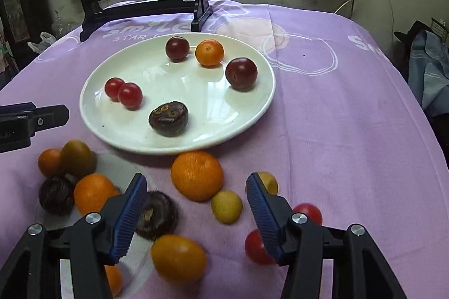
The vertical direction in the picture that takes the white plate @ (222, 112) to the orange @ (197, 174) is down.
Pushing the orange @ (197, 174) to the white plate @ (222, 112) moves it, in depth from the camera, farther
Which way the orange @ (197, 174) moves to reach the black stand @ (96, 17), left or right in the image: left.
For the white plate @ (222, 112) to get to the black stand @ (96, 17), it must be dragged across the image to the left.
Distance to the camera of the black stand @ (96, 17), compared with the orange @ (197, 174): farther.
Vertical direction in the photo, the black stand @ (96, 17) to the orange @ (197, 174): down.
